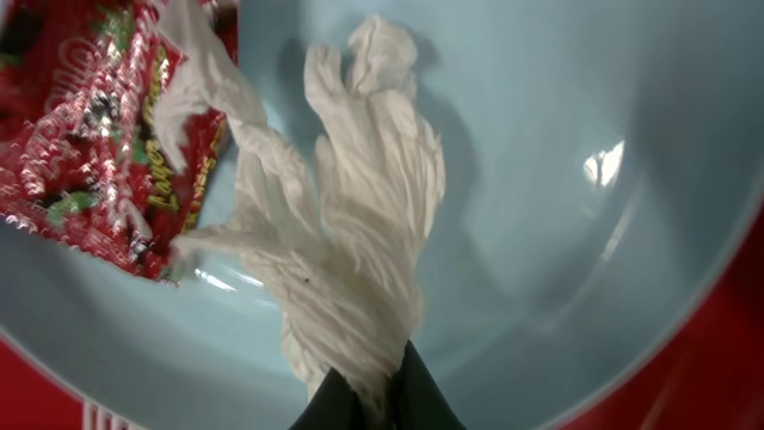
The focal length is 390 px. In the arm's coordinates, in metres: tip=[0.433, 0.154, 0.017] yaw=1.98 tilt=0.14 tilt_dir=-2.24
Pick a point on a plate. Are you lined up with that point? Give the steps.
Plate: at (592, 96)
Spot straight below the gripper: (381, 321)
Offset right in the picture ≈ 0.045 m
Offset up in the picture ≈ 0.061 m
Picture right, in the arm's axes = (cos(yaw), sin(yaw)) = (cos(1.98), sin(1.98)) = (-0.398, 0.917)
Picture up, in the arm's axes = (-sin(yaw), cos(yaw)) = (-0.917, -0.398)
Move = offset right × picture right + offset up × picture up = 0.045 × (-0.398, 0.917) + 0.061 × (-0.917, -0.398) = (-0.074, 0.017) m
New position = tip + move = (0.433, 0.154) + (-0.074, 0.017) = (0.359, 0.171) m
Distance to move = √((-0.074)² + 0.017²) = 0.076 m
Lined up (within 0.02 m)? 0.076 ≥ 0.02, so no
